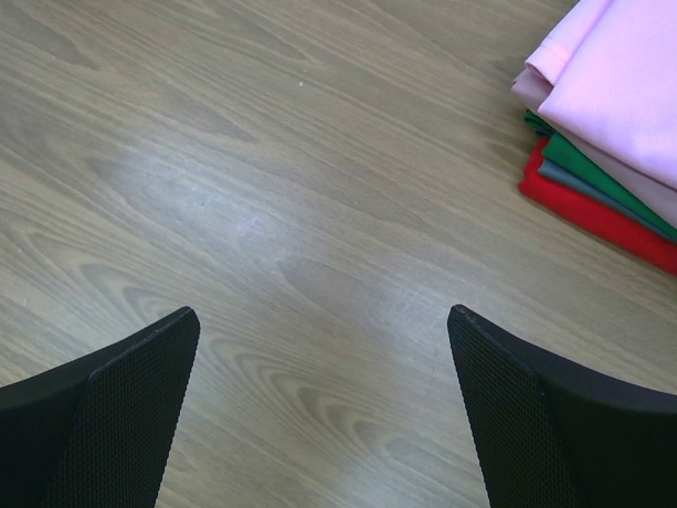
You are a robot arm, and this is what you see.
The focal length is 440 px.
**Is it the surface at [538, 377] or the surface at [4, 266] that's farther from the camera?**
The surface at [4, 266]

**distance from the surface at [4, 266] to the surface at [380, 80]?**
0.296 meters

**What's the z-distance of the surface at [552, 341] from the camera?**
0.281 meters

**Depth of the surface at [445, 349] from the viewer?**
0.282 meters

